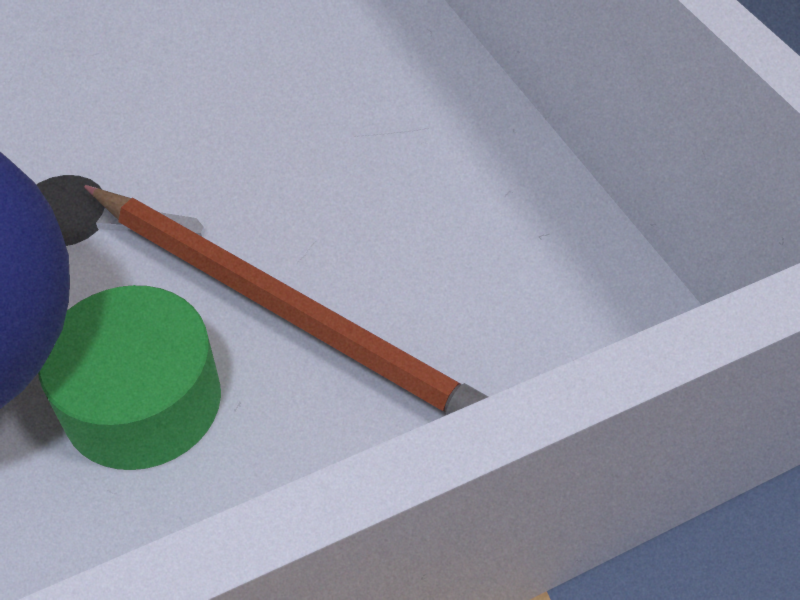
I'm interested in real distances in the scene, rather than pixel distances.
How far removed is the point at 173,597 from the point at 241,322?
125mm

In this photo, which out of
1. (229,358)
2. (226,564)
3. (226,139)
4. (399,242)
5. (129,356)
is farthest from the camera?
(226,139)

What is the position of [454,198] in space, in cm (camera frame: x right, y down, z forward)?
(1.6, -3.0, 29.1)

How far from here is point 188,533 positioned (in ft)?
0.496

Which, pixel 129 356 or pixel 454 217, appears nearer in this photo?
pixel 129 356

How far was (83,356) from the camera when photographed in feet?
0.755

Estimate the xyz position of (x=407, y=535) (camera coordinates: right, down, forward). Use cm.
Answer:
(0.1, 3.8, 16.2)

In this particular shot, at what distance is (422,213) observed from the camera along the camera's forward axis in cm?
28.8

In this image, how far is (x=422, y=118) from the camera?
12.27 inches

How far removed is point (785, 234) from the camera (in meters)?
0.226

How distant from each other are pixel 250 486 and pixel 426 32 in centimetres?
17.4

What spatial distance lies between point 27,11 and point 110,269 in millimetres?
123

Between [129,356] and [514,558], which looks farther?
[129,356]

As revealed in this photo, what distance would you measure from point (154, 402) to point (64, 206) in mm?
88

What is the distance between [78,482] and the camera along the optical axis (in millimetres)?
236

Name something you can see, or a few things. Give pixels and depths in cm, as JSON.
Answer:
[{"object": "pencil", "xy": [291, 304], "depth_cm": 25.4}]

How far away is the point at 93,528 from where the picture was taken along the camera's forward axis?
0.229 meters

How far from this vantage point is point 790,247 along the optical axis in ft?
0.742
